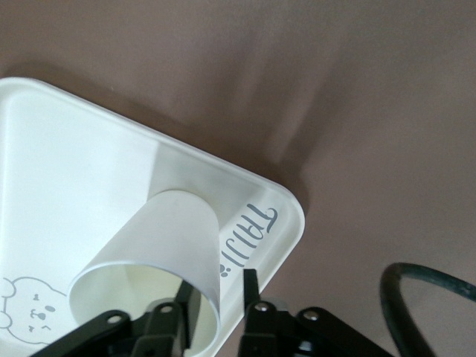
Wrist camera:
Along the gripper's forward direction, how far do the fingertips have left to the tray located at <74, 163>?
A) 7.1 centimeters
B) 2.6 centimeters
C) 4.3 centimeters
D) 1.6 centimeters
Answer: C
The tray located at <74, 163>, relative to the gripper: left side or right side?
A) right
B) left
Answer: B
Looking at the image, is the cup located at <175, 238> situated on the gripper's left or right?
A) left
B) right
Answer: A
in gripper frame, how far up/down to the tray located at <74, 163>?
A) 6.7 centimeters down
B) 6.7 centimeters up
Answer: B
